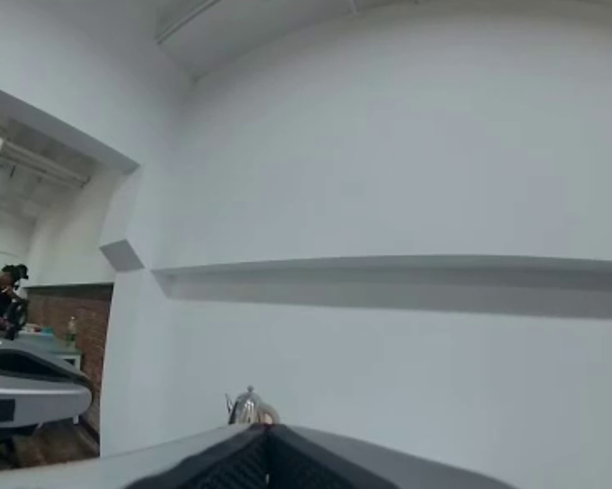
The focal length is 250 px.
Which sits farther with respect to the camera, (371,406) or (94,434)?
(94,434)

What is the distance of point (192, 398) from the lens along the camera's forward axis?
94.6 centimetres

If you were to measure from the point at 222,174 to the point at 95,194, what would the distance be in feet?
6.301

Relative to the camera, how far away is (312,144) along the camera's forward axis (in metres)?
0.976

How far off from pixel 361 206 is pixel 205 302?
0.795 meters

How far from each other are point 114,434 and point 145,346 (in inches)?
22.55

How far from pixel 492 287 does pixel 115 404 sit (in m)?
1.743

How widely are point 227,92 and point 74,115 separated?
82.4 cm

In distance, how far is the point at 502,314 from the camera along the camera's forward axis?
650 millimetres

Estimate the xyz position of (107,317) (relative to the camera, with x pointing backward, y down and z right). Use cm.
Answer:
(-150.1, 49.2, -148.9)

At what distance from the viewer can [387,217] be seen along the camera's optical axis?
0.759 metres

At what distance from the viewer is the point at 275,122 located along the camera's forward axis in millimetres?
1107

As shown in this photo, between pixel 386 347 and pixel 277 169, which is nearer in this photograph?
pixel 386 347

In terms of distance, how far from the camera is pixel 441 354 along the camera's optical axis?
0.679 m

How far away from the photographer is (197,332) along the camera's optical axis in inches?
41.64

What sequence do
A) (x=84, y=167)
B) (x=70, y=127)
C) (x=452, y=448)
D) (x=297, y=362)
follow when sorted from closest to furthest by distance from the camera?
(x=452, y=448)
(x=297, y=362)
(x=70, y=127)
(x=84, y=167)

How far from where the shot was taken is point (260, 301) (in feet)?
3.219

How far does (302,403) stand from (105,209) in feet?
7.131

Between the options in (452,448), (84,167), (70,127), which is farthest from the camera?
(84,167)

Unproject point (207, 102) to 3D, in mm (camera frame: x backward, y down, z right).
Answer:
(-1441, -888, -563)

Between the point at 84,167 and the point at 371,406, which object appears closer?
the point at 371,406

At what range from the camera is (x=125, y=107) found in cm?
119.3

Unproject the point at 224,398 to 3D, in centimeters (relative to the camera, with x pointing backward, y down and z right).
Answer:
(-88.7, 63.3, -33.3)
